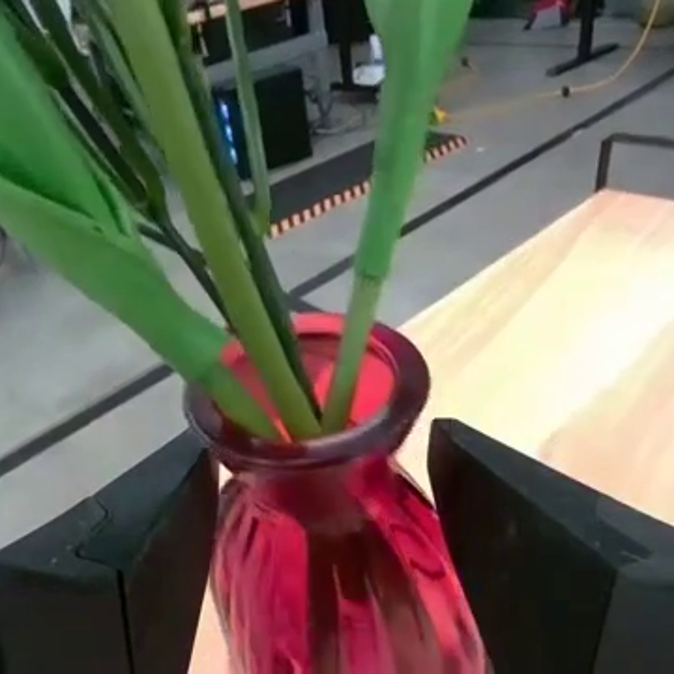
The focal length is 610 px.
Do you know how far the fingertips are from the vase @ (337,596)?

about 2.5 centimetres

